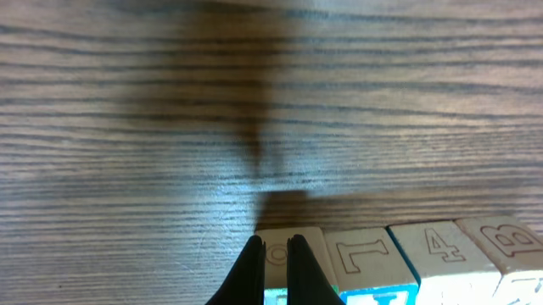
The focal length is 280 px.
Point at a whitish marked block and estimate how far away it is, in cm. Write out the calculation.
Pixel: (376, 279)
Edges: (335, 272), (406, 265)
Apparent size = sqrt((406 - 335)^2 + (272 - 265)^2) = 71 px
Actual size: about 2.8 cm
Distance = focal length * actual size / apparent size = 280 * 2.8 / 71 = 11.0 cm
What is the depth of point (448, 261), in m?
0.106
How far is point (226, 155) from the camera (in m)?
0.105
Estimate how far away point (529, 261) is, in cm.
10.4
